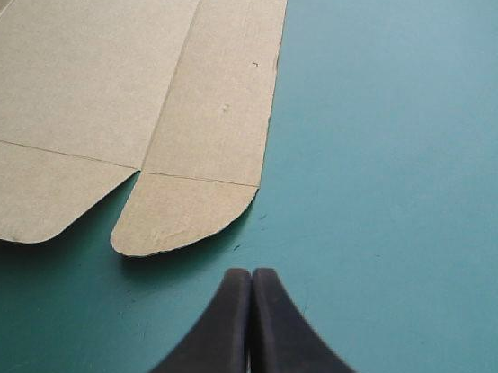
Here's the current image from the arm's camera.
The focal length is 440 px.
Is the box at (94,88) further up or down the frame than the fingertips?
The box at (94,88) is further up in the frame.
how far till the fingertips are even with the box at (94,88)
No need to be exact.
32 cm ahead.
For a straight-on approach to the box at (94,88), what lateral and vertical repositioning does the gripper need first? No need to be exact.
Jog 14 cm left and 1 cm up.
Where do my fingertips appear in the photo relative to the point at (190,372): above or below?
The fingertips appear above the point at (190,372) in the photo.
